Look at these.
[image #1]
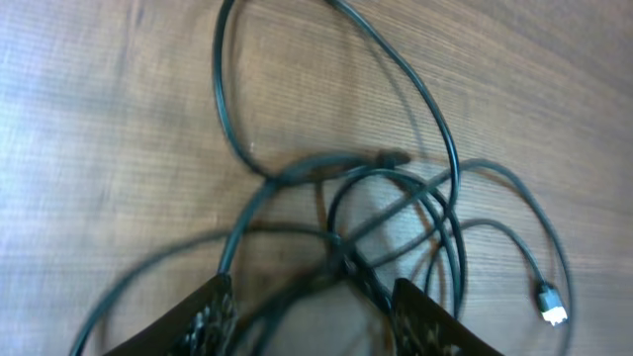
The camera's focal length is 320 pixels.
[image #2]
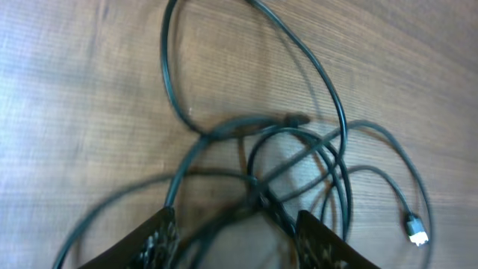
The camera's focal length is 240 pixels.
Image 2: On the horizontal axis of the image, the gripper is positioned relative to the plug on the left.
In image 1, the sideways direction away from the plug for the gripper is left.
